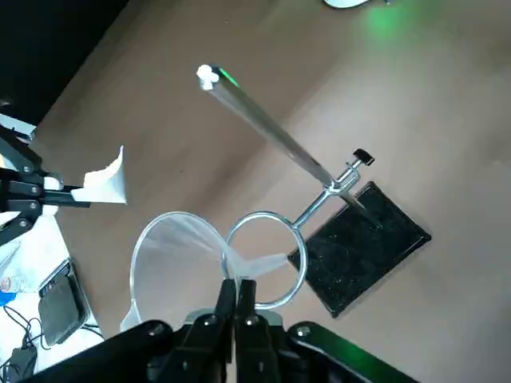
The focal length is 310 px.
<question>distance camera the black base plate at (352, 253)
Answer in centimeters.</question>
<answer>52.8cm</answer>
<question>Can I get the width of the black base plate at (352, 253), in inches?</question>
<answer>5.0in</answer>
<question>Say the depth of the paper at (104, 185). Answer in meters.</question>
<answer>0.353m</answer>
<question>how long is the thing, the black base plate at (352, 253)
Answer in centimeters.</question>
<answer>20.1cm</answer>
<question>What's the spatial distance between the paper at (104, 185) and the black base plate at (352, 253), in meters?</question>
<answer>0.396m</answer>
